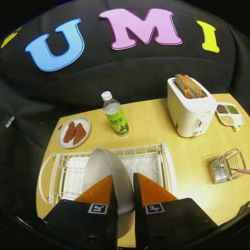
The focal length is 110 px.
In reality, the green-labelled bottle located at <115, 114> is 6.0 cm wide.
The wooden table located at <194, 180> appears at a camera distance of 29.2 cm.
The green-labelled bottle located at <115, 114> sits 36.4 cm from the camera.
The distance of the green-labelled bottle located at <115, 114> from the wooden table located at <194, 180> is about 36.5 cm.
